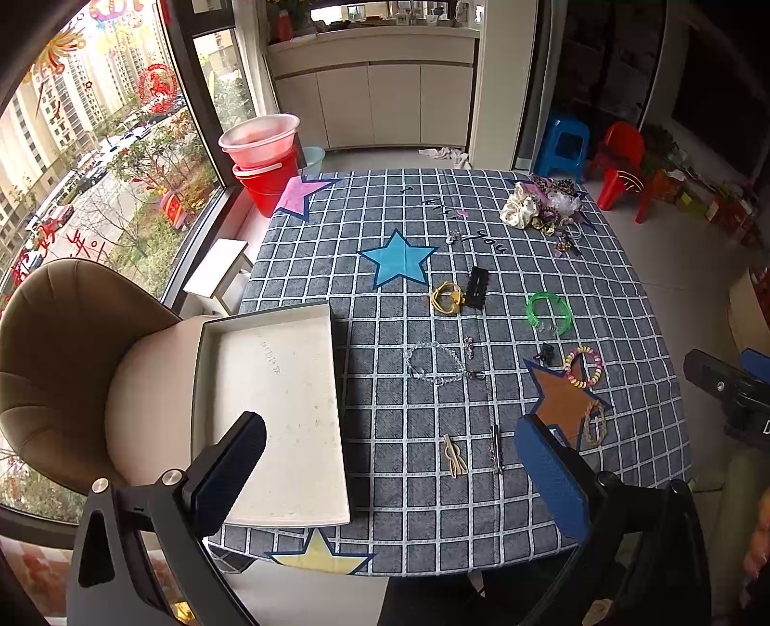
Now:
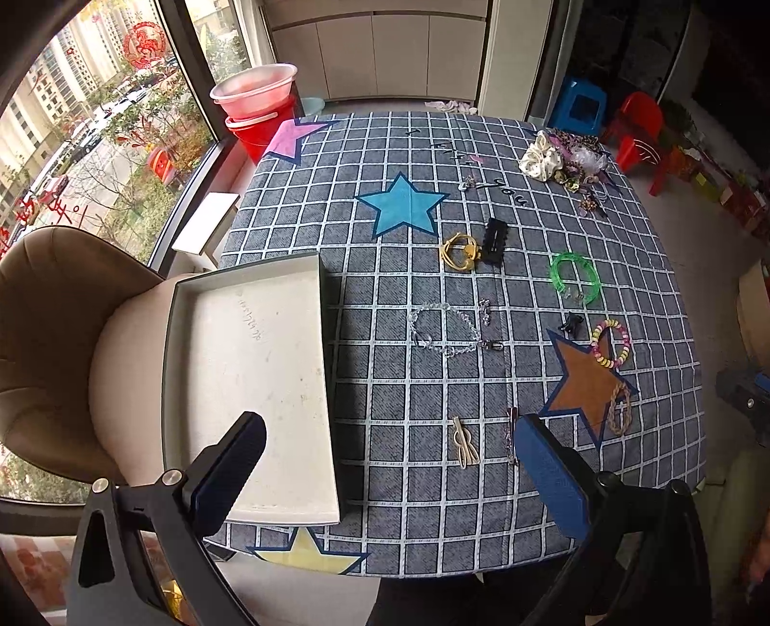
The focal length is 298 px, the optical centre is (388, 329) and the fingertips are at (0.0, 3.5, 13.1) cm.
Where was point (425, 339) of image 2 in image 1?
[418, 372]
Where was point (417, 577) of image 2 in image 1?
[419, 575]
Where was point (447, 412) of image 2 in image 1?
[439, 431]
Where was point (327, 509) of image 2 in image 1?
[338, 513]
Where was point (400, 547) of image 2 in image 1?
[402, 547]
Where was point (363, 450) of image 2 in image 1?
[368, 465]
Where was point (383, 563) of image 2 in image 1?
[388, 563]
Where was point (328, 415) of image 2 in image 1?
[340, 436]
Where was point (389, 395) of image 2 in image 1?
[390, 418]
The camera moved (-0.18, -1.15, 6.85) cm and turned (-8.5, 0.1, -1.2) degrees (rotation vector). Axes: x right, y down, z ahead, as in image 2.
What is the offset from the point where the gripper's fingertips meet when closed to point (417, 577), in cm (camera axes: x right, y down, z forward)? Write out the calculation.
Match in image 1: (419, 575)
Lens distortion: significant, but it mostly cancels in the depth
With the camera's turn undone = (419, 575) rotated by (8.5, -0.1, 1.2) degrees = (411, 509)
Parallax in y = 509 − 577 = -68 px
Pixels from centre = 509 − 329 = 180 px
Depth = (focal length × move down − pixels from centre × move ahead) / parallax = (298 × (-1.15) − 180 × 6.85) / (-68) = (-342.7 − 1233) / (-68) = -1575.7 / (-68) = 23.2 cm
Right of the camera ≈ 3.1 cm
Down from the camera ≈ 26.1 cm
From the fingertips = (right, down, depth) − fingertips = (3.1, 26.1, 23.2) − (0.0, 3.5, 13.1) = (3.1, 22.6, 10.1) cm
Would the fingertips close on that exact spot? no
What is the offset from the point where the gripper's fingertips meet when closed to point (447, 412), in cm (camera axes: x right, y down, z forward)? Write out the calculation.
Match in image 1: (439, 431)
Lens distortion: too large to triangulate
Depth ≈ 29.6 cm
Right of the camera ≈ 6.1 cm
Down from the camera ≈ 8.6 cm
From the fingertips = (right, down, depth) − fingertips = (6.1, 8.6, 29.6) − (0.0, 3.5, 13.1) = (6.1, 5.1, 16.5) cm
Would the fingertips close on that exact spot? no
